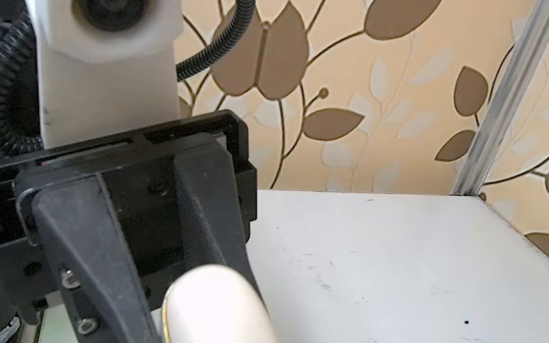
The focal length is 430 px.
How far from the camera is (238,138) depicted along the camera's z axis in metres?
0.183

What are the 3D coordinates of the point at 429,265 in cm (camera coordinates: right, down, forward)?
(21.4, 12.1, 59.0)

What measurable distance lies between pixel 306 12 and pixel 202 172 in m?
0.533

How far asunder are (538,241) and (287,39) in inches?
20.86

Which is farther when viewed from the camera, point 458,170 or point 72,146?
point 458,170

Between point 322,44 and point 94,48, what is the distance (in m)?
0.579

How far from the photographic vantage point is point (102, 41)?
11.7 cm

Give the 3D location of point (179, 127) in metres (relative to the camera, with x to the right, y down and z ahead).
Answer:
(-0.039, -0.017, 0.176)

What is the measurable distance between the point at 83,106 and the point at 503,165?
32.49 inches

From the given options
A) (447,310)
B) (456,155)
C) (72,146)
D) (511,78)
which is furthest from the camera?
(456,155)

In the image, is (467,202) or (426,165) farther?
(426,165)

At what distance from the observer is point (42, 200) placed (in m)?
0.133

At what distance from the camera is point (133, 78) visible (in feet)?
0.488

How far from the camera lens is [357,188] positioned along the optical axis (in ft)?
2.681

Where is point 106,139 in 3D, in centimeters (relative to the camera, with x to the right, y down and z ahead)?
(-6.4, -1.1, 16.4)

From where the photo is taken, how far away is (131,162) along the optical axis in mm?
150

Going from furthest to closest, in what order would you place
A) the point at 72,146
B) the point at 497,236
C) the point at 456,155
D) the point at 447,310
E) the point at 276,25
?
the point at 456,155
the point at 497,236
the point at 276,25
the point at 447,310
the point at 72,146

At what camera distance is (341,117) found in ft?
2.400

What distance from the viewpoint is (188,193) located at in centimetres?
14.3

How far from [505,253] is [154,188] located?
650mm

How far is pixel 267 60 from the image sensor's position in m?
0.649

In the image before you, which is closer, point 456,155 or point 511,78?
point 511,78

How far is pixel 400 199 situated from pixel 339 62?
0.242 meters
